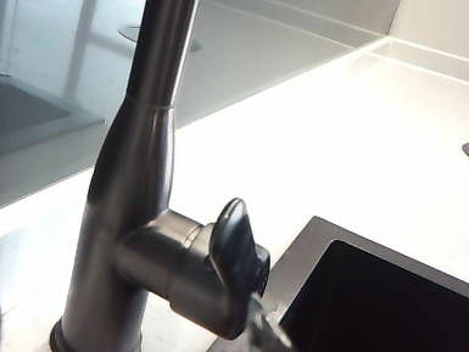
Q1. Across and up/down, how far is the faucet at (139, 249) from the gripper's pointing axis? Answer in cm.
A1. Left by 0.9 centimeters and down by 10.5 centimeters.

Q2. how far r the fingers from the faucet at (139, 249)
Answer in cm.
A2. 16.4 centimeters.

